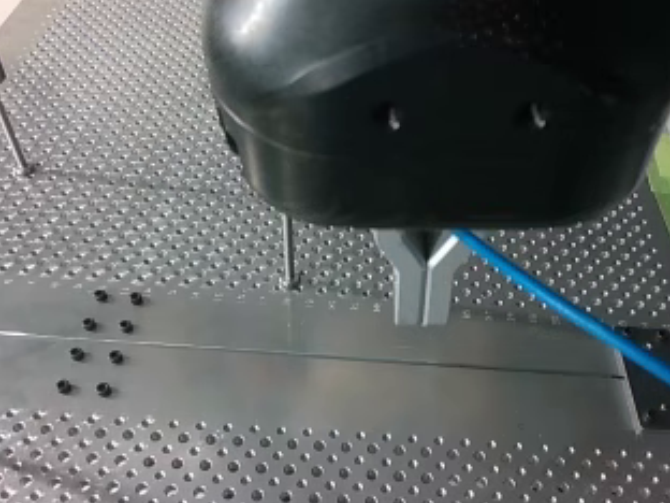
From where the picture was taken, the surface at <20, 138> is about 71.6 cm away.
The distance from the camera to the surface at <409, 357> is 53.9 cm.
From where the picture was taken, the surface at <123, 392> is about 51.2 cm away.
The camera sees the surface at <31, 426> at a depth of 49.1 cm.
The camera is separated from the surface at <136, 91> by 78.3 cm.
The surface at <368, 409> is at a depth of 50.6 cm.
